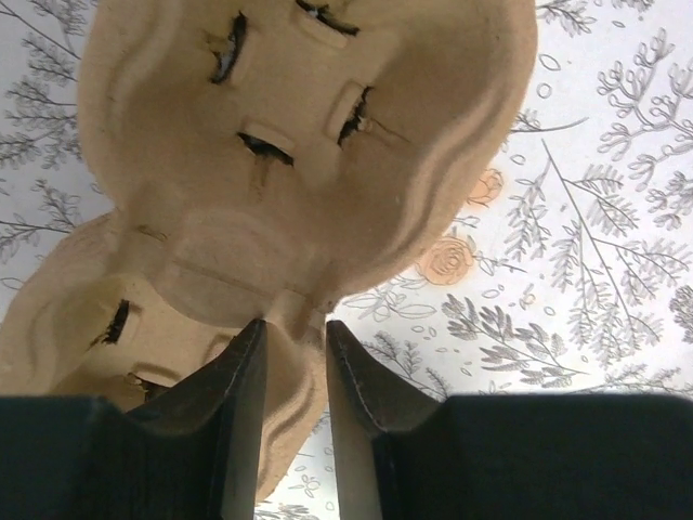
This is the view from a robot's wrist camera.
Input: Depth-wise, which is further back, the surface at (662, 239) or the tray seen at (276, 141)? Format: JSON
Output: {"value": "surface at (662, 239)"}
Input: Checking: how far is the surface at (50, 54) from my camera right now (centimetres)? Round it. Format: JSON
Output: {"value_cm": 16}
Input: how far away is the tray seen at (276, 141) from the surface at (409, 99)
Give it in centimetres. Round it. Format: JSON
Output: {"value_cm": 4}
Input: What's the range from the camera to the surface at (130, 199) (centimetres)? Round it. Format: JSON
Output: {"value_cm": 13}
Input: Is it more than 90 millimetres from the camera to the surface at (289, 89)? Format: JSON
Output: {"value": true}
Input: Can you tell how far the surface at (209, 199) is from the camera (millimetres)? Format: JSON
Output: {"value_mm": 137}
